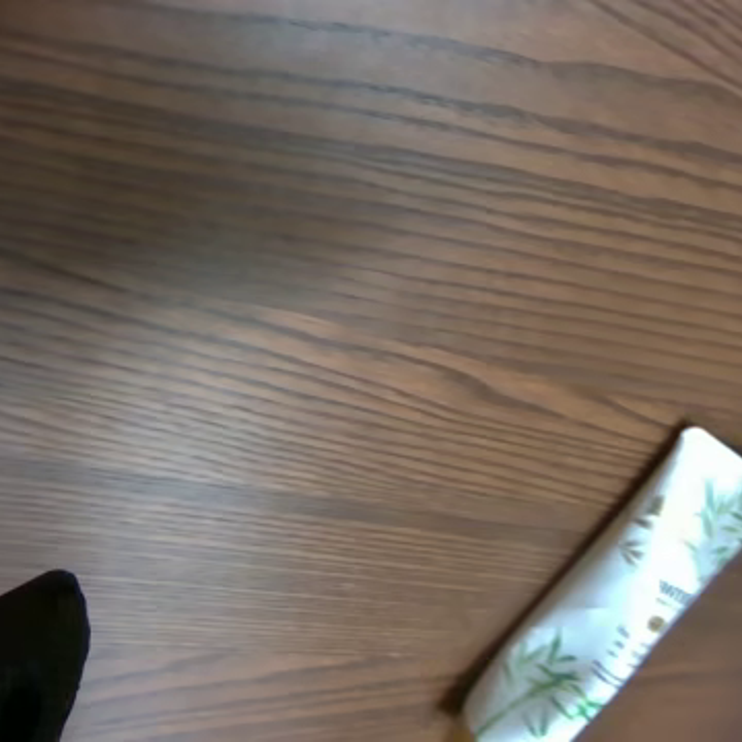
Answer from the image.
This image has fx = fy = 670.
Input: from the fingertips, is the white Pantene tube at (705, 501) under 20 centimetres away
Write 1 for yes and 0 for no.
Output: 0
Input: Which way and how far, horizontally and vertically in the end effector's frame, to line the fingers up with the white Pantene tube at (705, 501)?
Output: 13.3 centimetres right and 11.9 centimetres down
